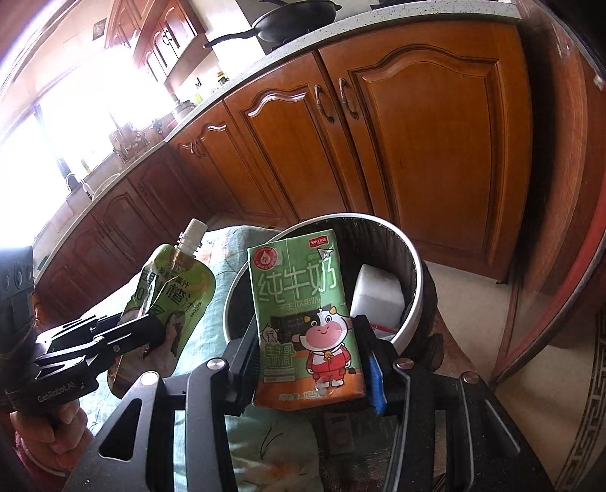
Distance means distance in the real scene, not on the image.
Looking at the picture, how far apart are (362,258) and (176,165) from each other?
1.480 m

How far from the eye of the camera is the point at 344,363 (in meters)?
0.086

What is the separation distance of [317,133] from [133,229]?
1.296 m

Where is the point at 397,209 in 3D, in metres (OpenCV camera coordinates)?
(0.249, -0.141, 0.607)

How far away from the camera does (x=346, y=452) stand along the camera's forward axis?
25.6cm

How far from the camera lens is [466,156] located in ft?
1.205

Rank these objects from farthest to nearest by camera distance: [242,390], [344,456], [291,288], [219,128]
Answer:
[219,128] → [344,456] → [291,288] → [242,390]

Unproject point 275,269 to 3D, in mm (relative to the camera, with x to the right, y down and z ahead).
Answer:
(-15, 5, 109)

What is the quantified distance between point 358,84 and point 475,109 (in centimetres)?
24.8

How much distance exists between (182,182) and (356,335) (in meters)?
1.591

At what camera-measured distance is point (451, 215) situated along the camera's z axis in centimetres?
50.0

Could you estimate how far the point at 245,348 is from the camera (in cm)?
8.8

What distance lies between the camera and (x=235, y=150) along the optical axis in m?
0.831

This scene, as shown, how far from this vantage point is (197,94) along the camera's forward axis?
3.449ft

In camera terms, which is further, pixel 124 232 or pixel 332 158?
pixel 124 232

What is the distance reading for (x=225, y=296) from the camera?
27.3 cm

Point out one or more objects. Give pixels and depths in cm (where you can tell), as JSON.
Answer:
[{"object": "white block", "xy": [375, 295], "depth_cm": 20.4}, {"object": "pouch", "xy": [177, 295]}, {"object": "green milk carton", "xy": [303, 321], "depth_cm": 9.8}]

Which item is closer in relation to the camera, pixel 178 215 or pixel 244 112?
pixel 244 112
